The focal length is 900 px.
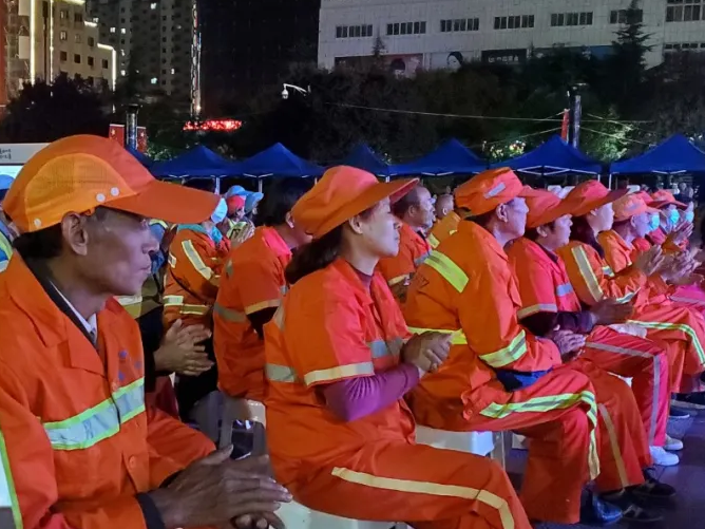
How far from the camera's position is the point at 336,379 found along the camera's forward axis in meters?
2.97

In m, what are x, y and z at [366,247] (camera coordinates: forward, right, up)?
(3.36, 0.05, 0.06)

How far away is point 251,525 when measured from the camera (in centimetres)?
210

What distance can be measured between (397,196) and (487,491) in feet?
4.02

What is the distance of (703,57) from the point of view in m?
38.6

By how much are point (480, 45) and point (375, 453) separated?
54548mm

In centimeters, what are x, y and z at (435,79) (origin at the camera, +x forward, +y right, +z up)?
(3701, 330, 745)

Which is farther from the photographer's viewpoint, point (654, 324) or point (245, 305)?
point (654, 324)

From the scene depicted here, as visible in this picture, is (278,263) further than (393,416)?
Yes

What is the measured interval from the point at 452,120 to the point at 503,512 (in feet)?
111

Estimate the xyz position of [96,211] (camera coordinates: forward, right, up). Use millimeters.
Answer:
(2146, -622, 129)

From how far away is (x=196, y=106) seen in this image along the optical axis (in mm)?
67907

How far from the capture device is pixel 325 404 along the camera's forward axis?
10.00 feet

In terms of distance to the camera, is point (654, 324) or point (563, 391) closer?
point (563, 391)

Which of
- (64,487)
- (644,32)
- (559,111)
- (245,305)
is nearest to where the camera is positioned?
(64,487)

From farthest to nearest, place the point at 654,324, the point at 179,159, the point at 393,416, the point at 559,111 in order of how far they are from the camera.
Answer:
the point at 559,111
the point at 179,159
the point at 654,324
the point at 393,416

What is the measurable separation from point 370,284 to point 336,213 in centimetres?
31

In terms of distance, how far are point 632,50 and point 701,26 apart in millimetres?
15134

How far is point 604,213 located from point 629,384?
1.53 metres

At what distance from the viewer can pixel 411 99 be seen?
1412 inches

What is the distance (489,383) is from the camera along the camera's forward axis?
3.97m

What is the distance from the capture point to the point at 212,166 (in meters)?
21.1

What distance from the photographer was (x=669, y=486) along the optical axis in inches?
209
